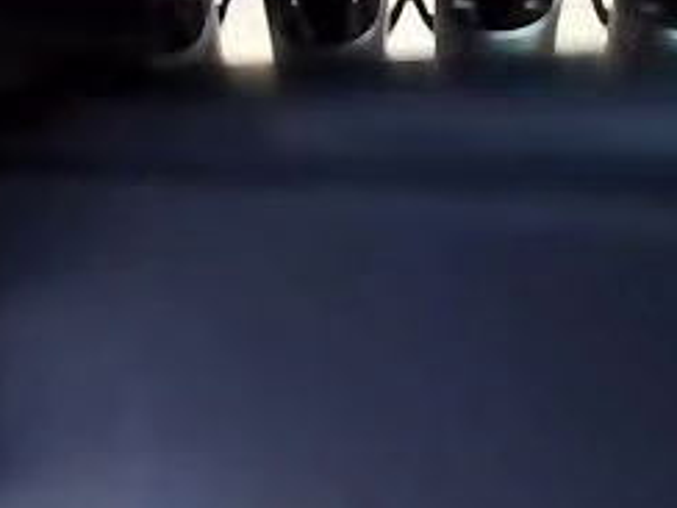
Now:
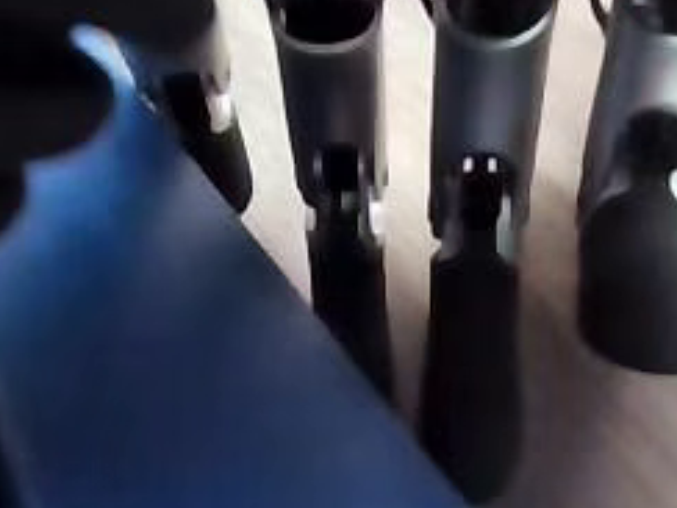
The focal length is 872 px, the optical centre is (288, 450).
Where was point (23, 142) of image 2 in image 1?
on the gripper
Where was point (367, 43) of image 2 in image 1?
on the gripper
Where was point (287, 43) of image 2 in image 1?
on the gripper
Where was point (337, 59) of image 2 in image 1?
on the gripper
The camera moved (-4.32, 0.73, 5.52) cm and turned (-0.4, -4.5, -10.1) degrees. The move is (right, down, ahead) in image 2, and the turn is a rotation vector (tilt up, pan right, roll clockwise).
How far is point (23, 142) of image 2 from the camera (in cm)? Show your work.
Same point in image 1: it moves with the camera, so can't triangulate
Depth by eye ≈ 6.1 cm
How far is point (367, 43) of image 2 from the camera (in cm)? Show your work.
Same point in image 1: it moves with the camera, so can't triangulate
Depth by eye ≈ 12.1 cm
